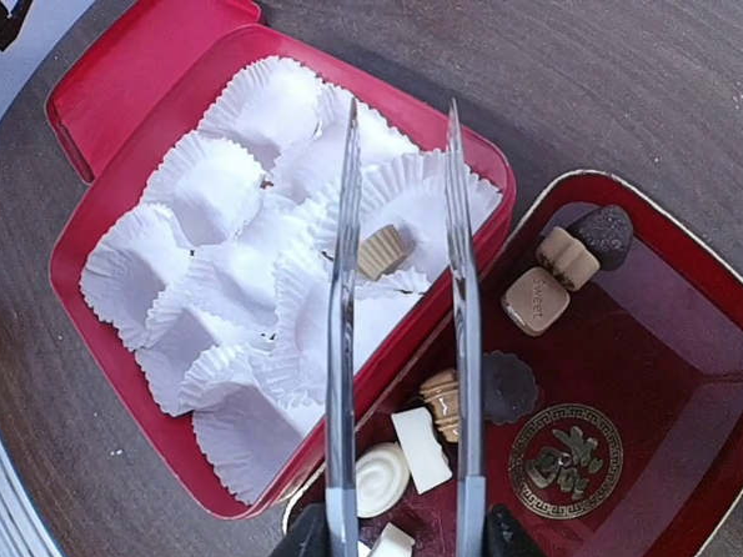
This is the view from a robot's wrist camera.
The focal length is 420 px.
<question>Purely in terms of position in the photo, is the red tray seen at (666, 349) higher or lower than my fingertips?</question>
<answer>higher</answer>
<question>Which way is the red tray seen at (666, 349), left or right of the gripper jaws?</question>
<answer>right</answer>
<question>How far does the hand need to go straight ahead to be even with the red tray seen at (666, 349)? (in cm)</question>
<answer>approx. 9.0 cm</answer>
